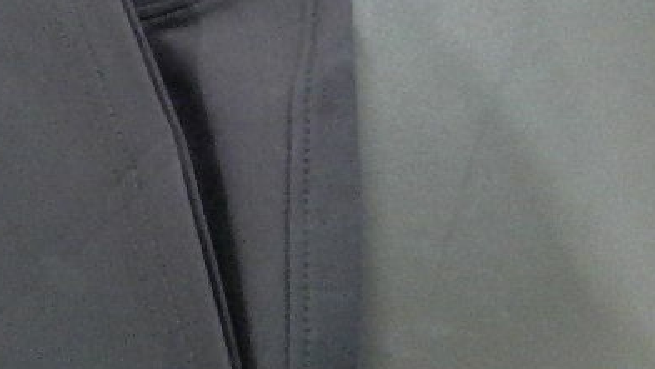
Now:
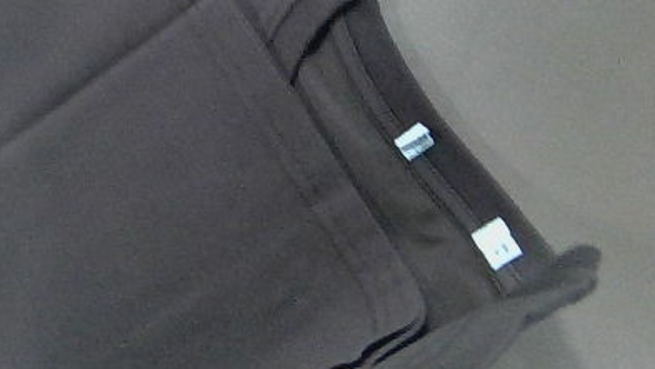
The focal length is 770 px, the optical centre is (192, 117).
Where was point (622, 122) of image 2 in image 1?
out of view
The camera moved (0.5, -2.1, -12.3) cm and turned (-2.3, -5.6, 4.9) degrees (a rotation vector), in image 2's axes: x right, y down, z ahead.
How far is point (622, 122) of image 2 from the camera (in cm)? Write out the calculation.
Match in image 1: out of view, so can't triangulate
Depth by eye: about 29.4 cm
